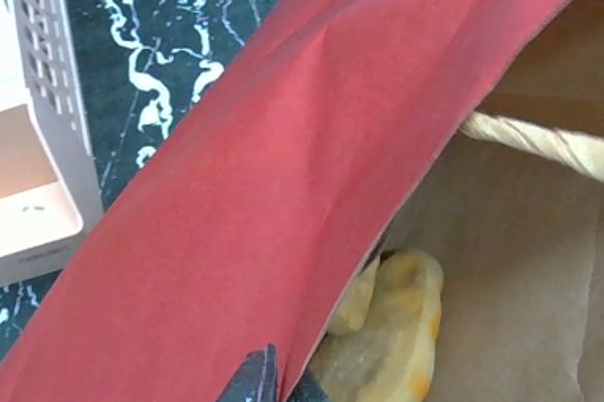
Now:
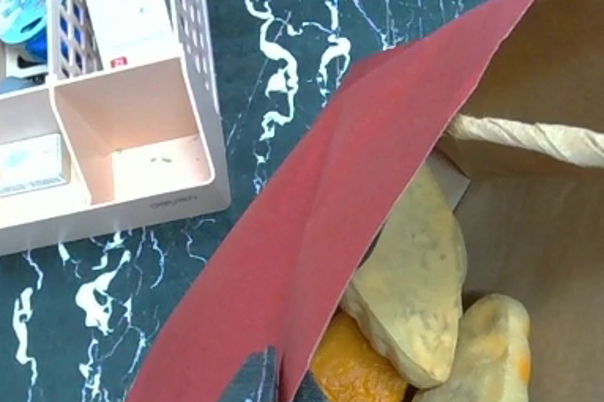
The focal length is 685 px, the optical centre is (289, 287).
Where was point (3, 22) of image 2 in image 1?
out of view
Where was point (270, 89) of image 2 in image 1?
[143, 122]
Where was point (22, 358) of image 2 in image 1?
out of view
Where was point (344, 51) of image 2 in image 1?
[217, 76]
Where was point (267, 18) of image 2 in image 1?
[135, 47]
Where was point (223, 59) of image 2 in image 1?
[92, 94]
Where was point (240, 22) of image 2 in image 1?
[108, 54]
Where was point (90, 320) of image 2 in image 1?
out of view
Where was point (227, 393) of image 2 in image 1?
on the gripper
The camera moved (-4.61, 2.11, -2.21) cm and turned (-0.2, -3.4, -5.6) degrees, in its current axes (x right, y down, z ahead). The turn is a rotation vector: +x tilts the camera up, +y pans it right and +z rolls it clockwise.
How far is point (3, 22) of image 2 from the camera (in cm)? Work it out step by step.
Match in image 1: out of view, so can't triangulate
Depth ≈ 51.2 cm
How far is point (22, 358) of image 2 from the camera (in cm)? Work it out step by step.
Match in image 1: out of view, so can't triangulate
Depth ≈ 45.6 cm
